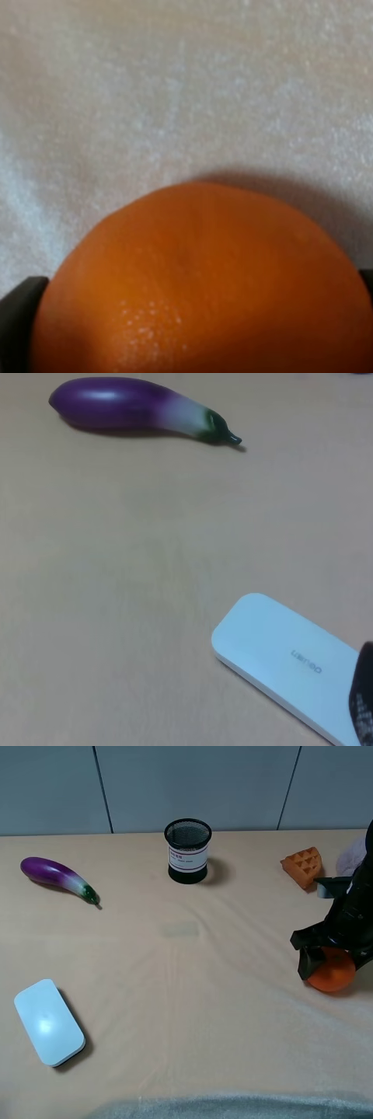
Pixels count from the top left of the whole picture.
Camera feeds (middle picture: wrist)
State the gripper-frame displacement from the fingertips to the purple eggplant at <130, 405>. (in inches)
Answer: left by 0.5 in, up by 1.3 in, forward by 16.3 in
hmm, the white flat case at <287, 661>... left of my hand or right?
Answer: right
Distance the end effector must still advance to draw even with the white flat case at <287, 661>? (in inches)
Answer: 6.8 in
